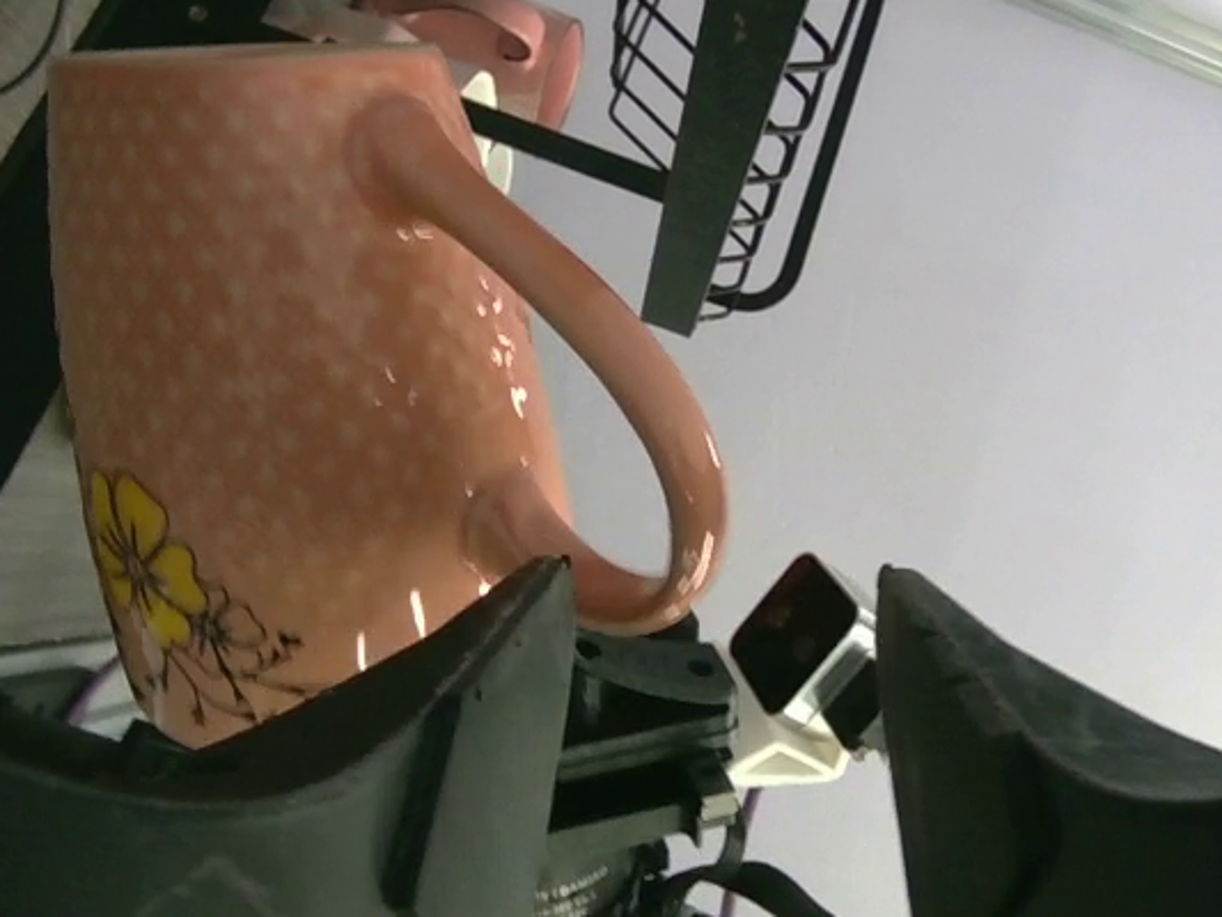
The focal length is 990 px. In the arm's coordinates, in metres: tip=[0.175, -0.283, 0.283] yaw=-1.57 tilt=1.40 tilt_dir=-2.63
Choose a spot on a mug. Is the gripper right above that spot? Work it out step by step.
Mug: at (292, 349)
Going straight down, the gripper lands at: (289, 447)
Offset right in the picture ≈ 0.014 m
Offset up in the picture ≈ -0.001 m
Picture right, in the arm's axes = (cos(yaw), sin(yaw)) = (cos(-1.57), sin(-1.57)) = (0.001, -1.000)
Picture up, in the arm's axes = (-sin(yaw), cos(yaw)) = (1.000, 0.001)
Move = offset right · picture right + offset up · picture up = 0.014 · (0.001, -1.000) + (-0.001) · (1.000, 0.001) = (-0.001, -0.014) m
Goal = tip + move = (0.175, -0.283) + (-0.001, -0.014) = (0.174, -0.297) m
Distance to move = √((-0.001)² + (-0.014)²) = 0.014 m
Lined up (within 0.02 m)? 0.014 < 0.02, so yes
